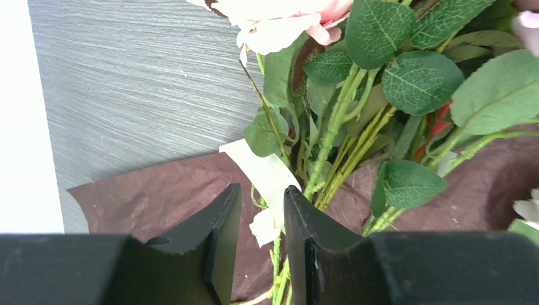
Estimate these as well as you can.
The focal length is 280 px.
Q: To tow the stem at pixel column 371, row 75 over to the flower at pixel column 526, row 206, which way should the robot drag it, left or right? Answer in JSON.
A: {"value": "right"}
Q: From this camera angle, which side of the stem at pixel column 371, row 75 should you search to find the flower at pixel column 526, row 206: right or left? Answer in JSON.
A: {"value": "right"}
Q: If you scatter-plot the objects' pixel coordinates on matplotlib's default y-up axes without inverting them, which of the flower at pixel column 526, row 206 or the stem at pixel column 371, row 75 is plotted higher? Answer in JSON.
A: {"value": "the flower"}
